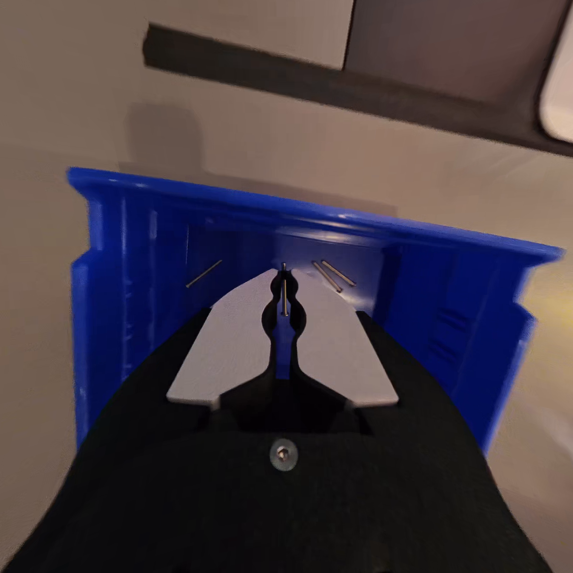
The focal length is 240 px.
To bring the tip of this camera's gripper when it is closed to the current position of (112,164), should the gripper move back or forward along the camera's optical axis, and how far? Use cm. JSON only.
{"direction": "forward", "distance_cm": 3.2}

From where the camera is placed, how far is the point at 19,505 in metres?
0.23

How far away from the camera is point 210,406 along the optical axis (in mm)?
62

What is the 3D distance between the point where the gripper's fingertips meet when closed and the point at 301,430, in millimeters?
173

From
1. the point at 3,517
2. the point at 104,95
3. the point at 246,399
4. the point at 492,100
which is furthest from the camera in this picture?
the point at 3,517

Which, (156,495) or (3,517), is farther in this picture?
(3,517)

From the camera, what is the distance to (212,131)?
0.18 meters

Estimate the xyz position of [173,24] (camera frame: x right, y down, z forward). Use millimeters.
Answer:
(-76, -175, 161)

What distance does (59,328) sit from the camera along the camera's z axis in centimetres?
19.8

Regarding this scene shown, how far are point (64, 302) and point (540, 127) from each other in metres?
0.42

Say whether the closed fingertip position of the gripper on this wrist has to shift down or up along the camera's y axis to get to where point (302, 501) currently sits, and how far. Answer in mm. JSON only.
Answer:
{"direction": "down", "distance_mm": 46}

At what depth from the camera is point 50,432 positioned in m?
0.22

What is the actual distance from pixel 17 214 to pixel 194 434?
0.23 meters

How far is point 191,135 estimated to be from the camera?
17.7 cm

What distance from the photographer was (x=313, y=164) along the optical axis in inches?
7.48

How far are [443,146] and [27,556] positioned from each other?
0.28m

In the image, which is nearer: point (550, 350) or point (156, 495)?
point (156, 495)

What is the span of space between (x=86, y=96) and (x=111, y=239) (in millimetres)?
137

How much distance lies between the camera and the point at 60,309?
0.638 ft

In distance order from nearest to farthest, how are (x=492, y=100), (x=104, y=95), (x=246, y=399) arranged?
(x=246, y=399) < (x=104, y=95) < (x=492, y=100)

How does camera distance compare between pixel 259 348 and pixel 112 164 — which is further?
pixel 112 164

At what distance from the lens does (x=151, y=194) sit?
0.10 metres

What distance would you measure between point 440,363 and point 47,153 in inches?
12.30

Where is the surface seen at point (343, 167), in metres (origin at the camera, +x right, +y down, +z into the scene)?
(0.046, -0.095, 0.193)

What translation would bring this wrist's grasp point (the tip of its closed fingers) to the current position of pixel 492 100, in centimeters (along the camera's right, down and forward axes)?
(16.5, -14.0, 4.7)

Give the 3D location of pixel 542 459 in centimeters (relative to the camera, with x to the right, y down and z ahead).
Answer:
(30.5, 20.6, 28.6)

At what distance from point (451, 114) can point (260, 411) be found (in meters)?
0.25
